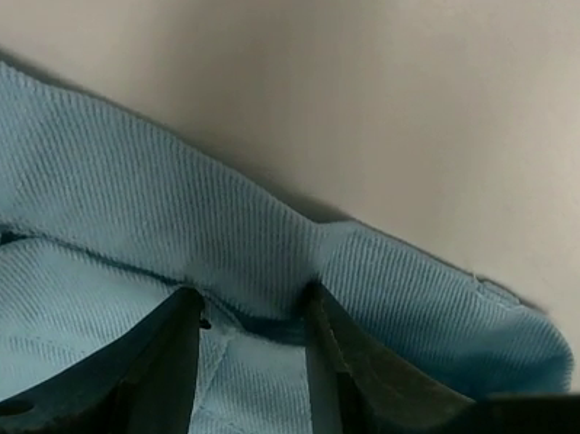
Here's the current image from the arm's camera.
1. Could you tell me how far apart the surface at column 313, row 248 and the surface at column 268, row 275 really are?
roughly 0.5 inches
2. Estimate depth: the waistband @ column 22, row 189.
roughly 4.8 inches
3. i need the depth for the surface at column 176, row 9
roughly 3.9 inches
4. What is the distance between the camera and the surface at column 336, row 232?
roughly 5.3 inches
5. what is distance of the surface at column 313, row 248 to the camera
roughly 5.3 inches
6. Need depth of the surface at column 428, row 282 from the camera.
roughly 5.7 inches
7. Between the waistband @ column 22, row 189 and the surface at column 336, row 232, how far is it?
roughly 2.8 inches
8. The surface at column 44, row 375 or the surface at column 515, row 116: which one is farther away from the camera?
the surface at column 44, row 375
